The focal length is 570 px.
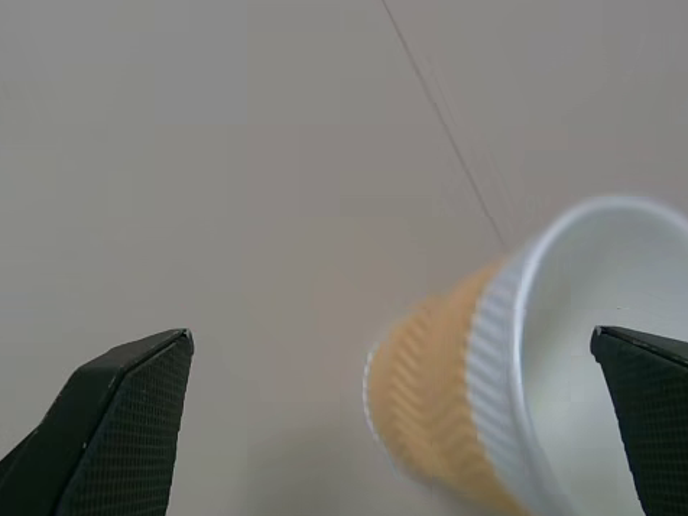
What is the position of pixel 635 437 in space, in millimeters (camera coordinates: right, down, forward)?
(46, 28, 89)

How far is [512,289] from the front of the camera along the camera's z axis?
115 mm

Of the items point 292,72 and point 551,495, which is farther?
point 292,72

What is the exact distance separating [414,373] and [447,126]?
4.47 inches

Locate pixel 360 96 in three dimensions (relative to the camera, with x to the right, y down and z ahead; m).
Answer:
(0.006, -0.059, 0.212)

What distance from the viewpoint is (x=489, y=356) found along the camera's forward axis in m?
0.114

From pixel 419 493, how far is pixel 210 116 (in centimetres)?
13.8

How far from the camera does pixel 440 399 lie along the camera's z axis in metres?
0.133

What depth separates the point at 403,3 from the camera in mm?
232

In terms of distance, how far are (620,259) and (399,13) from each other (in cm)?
14.3

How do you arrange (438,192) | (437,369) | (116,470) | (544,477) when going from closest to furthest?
(116,470), (544,477), (437,369), (438,192)

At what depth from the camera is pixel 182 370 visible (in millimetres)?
96

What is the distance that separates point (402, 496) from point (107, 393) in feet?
0.426

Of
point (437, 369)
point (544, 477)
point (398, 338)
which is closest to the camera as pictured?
point (544, 477)

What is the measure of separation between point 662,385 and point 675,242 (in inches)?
2.37

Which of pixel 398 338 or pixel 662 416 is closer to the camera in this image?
pixel 662 416

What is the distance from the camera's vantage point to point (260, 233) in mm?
180

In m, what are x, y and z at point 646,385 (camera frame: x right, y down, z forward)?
(0.046, 0.019, 0.086)

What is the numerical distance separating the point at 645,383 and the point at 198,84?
155mm

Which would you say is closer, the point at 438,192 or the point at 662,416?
the point at 662,416

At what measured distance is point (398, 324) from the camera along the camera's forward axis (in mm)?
188

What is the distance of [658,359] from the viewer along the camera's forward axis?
0.084 metres

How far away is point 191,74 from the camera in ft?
0.607
